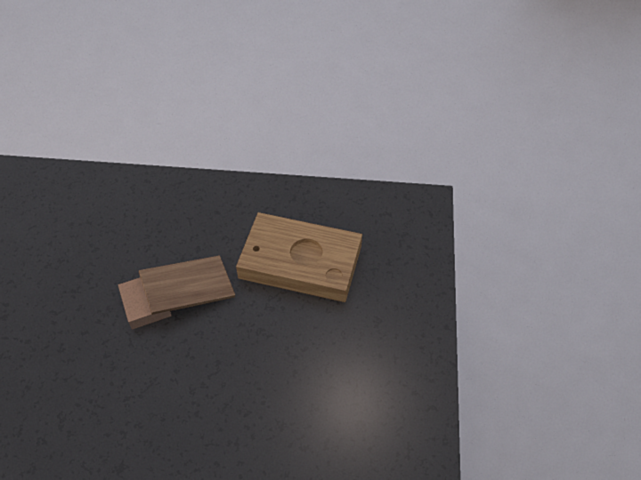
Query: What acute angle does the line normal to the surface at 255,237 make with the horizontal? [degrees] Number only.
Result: 90
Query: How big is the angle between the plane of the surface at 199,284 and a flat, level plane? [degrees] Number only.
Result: 13
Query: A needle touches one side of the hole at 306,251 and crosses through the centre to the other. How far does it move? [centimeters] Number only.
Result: 5
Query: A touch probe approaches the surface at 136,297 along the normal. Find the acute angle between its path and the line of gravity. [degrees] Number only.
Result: 0
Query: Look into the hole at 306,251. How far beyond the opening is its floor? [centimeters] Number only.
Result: 1
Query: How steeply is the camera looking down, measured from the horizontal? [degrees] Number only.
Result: 54
